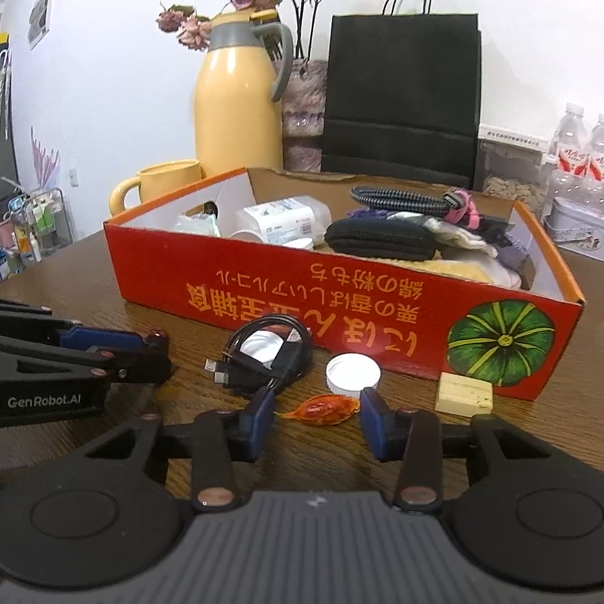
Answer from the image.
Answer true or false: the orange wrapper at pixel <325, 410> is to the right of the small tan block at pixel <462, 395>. false
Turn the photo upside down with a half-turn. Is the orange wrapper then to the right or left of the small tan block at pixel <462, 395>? right
